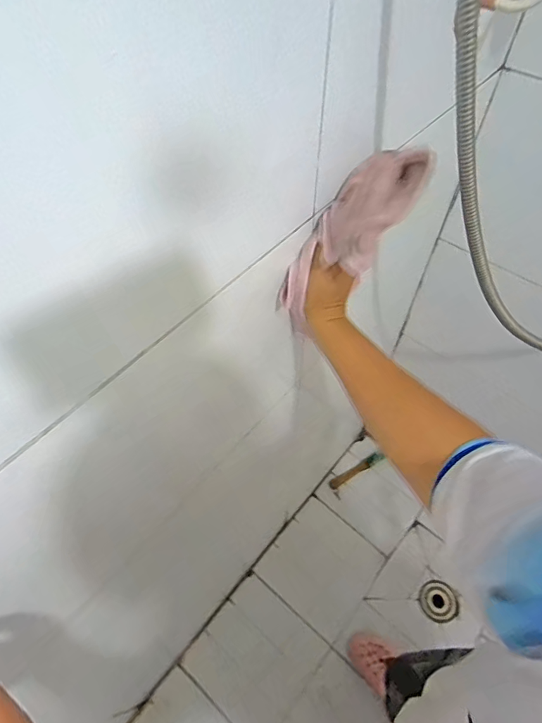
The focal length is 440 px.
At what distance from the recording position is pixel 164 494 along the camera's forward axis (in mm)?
1288

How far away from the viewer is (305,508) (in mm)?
1398

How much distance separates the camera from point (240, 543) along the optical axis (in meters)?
1.32

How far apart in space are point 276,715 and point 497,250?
1235 millimetres

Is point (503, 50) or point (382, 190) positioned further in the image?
point (503, 50)

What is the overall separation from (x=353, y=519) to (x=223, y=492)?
42.3cm

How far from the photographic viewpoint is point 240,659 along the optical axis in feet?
3.89

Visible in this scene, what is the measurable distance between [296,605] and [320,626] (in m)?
0.09

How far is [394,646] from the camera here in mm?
1168

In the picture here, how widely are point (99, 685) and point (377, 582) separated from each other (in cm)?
77.2

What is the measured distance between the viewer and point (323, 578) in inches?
51.17

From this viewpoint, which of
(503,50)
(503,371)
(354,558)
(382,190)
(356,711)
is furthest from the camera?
(354,558)

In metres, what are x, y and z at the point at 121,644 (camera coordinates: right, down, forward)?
(-0.376, 0.713, 1.104)

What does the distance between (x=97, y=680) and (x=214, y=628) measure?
1.010 ft

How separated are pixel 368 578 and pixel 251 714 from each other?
46.3 centimetres

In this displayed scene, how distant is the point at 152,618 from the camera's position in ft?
3.83

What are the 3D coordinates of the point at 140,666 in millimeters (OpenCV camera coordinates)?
(-331, 775, 1113)

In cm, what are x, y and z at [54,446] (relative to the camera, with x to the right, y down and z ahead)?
(-55.2, 21.7, 111.8)

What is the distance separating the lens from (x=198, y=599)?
123.1cm

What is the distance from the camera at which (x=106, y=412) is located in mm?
1226

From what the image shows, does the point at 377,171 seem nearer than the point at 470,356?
Yes

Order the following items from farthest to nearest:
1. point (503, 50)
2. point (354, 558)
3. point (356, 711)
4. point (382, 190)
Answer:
point (354, 558) → point (356, 711) → point (503, 50) → point (382, 190)
